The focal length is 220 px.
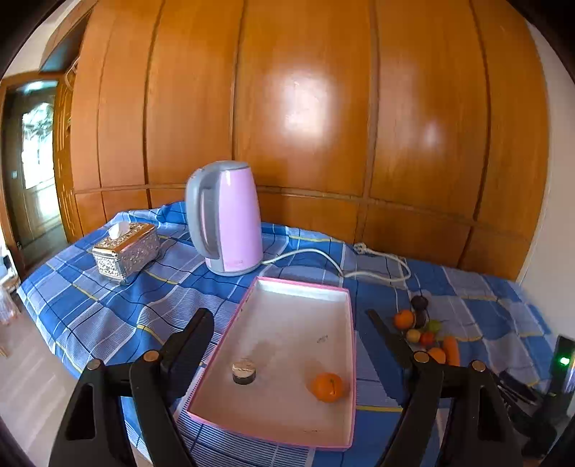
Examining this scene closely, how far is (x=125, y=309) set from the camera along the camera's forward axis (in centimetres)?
35.1

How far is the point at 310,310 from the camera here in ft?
1.285

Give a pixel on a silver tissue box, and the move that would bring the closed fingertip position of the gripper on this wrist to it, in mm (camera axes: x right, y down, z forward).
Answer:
[126, 251], offset (-365, -30, 282)

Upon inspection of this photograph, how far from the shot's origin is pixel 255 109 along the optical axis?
0.518m

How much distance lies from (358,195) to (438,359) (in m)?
0.451

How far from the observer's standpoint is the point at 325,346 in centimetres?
31.8

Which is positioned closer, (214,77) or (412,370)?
(412,370)

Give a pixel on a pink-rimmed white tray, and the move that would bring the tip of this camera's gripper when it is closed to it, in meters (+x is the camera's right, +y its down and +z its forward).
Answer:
(345, 298), offset (0.115, 0.059, 0.274)

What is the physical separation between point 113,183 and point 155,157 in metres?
0.313

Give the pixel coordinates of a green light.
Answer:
(562, 360)

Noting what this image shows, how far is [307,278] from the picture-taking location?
0.475m

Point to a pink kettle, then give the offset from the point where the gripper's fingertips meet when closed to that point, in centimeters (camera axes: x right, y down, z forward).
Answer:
(226, 219), offset (-11.5, -9.4, 29.1)

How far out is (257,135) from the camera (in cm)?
55.3

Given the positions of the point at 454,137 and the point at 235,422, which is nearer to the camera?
the point at 235,422

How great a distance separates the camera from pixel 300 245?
0.614 metres

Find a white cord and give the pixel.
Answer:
(364, 273)

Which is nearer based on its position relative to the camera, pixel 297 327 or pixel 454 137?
pixel 297 327

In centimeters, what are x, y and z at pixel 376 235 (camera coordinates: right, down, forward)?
(26.4, -4.2, 60.2)

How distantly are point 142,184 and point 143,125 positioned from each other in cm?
23.4

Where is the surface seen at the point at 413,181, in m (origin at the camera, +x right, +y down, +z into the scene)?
(0.350, -0.185, 0.510)

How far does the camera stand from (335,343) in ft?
1.061

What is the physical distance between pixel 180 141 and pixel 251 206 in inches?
16.05
